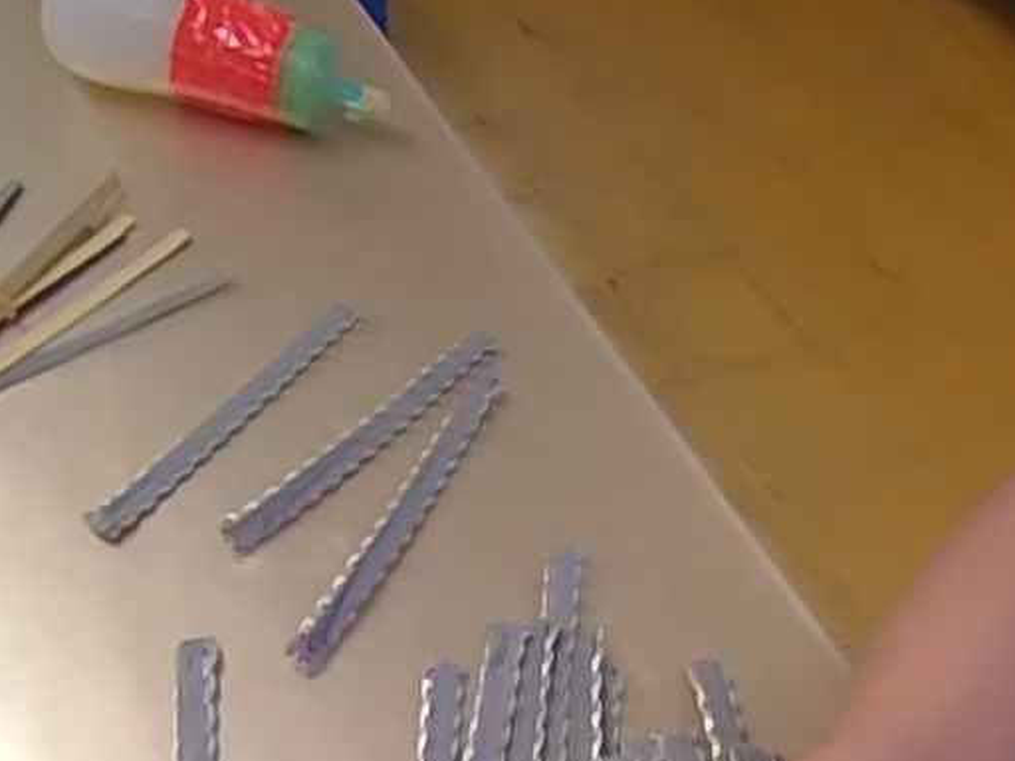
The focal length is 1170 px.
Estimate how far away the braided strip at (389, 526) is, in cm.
41.4
